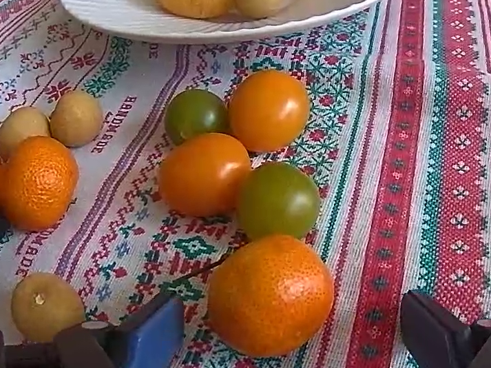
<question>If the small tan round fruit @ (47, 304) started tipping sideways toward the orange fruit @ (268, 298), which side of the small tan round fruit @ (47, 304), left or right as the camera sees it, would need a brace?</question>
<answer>right</answer>
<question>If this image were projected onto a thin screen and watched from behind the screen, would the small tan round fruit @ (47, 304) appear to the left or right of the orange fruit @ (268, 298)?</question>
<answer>right</answer>
